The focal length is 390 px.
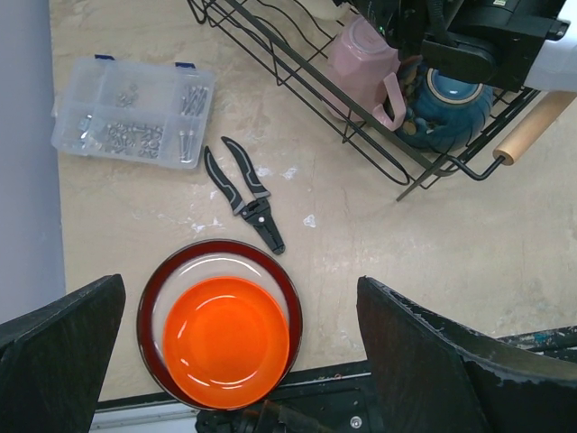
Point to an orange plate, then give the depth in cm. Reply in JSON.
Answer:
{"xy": [224, 341], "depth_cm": 46.7}

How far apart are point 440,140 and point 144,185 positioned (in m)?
0.384

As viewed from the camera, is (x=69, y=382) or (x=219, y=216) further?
(x=219, y=216)

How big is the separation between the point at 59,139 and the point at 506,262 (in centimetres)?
59.4

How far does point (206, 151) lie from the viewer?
52.5 centimetres

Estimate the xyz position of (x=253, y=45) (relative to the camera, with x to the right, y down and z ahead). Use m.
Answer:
(-0.051, -0.247, 0.559)

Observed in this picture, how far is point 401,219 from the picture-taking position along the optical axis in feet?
1.671

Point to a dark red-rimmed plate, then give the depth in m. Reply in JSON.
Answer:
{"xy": [147, 298], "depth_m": 0.475}

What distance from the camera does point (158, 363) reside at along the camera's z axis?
1.518 ft

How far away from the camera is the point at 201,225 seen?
0.510m

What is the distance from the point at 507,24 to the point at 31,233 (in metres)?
0.552

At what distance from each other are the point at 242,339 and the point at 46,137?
1.343 ft

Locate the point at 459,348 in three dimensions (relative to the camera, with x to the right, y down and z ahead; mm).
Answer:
(35, 27, 82)

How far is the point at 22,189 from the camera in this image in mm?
480

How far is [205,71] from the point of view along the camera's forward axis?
0.515 metres

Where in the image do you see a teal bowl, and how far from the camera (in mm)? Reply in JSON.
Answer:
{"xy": [453, 95], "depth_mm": 441}

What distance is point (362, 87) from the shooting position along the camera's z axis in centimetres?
43.2

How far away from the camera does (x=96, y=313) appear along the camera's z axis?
117mm

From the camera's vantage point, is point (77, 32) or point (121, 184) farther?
point (77, 32)

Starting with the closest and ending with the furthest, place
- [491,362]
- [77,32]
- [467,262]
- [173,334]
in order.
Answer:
1. [491,362]
2. [173,334]
3. [467,262]
4. [77,32]

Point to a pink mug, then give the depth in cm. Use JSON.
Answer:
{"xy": [365, 68], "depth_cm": 41.1}
